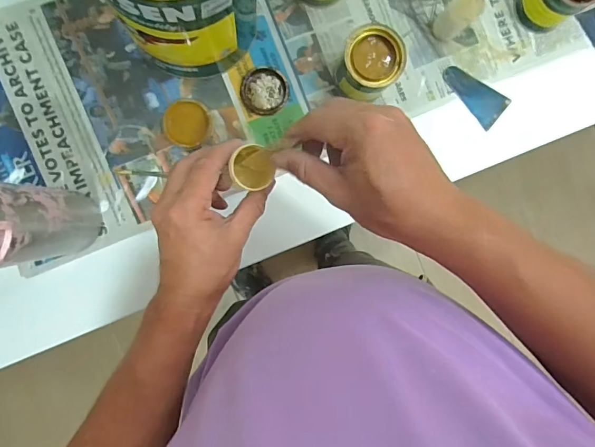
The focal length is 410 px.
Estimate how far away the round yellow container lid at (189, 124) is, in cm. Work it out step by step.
Edge pixels: (187, 99), (187, 150)
Real span parallel to the image plane ≈ 6.5 cm
Span in the image = 150 − 99 = 51 px
Distance = focal length × real span / span in the image = 410 × 6.5 / 51 = 52.3 cm
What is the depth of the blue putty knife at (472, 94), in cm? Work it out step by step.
Edge pixels: (443, 70), (499, 116)
Real span parallel to the image plane ≈ 9.9 cm
Span in the image = √((499 − 443)² + (116 − 70)²) = 72 px
Distance = focal length × real span / span in the image = 410 × 9.9 / 72 = 56.4 cm
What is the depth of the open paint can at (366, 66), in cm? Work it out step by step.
Edge pixels: (371, 23), (371, 101)
Real span parallel to the image plane ≈ 9.6 cm
Span in the image = 101 − 23 = 78 px
Distance = focal length × real span / span in the image = 410 × 9.6 / 78 = 50.5 cm
